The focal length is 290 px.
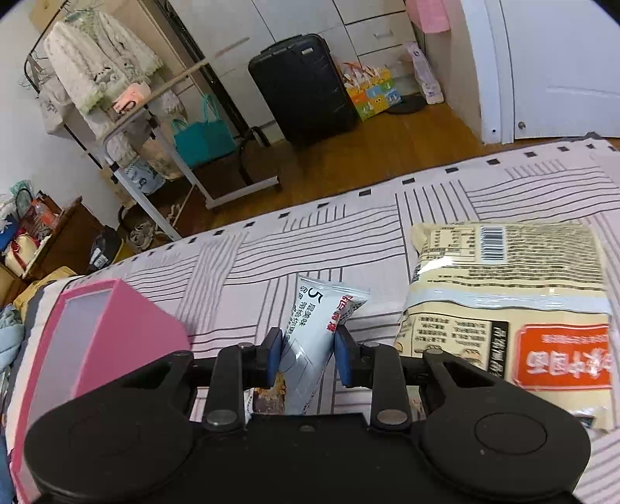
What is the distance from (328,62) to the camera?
40.58 inches

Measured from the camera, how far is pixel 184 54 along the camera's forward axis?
1.185 meters

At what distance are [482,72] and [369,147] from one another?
60.7cm

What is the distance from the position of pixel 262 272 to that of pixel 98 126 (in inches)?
51.24

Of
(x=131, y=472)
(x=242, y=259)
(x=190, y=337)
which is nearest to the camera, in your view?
(x=131, y=472)

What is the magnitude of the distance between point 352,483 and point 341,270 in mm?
220

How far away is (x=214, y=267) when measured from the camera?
34.3cm

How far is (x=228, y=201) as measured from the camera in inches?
49.81

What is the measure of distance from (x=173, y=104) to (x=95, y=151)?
0.613 meters

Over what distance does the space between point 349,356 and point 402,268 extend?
146mm

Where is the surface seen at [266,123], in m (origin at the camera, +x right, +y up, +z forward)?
(-0.219, 0.813, 1.445)

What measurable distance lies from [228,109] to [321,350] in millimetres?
1598

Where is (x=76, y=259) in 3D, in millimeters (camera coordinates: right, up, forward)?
(-1023, 49, 990)

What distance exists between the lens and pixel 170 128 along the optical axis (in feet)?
3.975

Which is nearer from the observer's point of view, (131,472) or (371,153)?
(131,472)

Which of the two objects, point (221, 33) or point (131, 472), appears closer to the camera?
point (131, 472)

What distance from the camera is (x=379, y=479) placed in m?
0.040

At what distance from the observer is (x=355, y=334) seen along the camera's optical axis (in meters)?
0.212

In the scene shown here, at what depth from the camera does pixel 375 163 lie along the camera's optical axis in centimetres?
108.8

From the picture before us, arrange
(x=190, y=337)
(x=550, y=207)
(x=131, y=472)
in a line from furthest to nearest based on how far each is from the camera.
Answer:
(x=190, y=337), (x=550, y=207), (x=131, y=472)

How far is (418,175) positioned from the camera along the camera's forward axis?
0.300m

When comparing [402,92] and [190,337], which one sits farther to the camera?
[402,92]

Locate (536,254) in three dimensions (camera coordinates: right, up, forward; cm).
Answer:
(14.2, 1.0, 13.6)
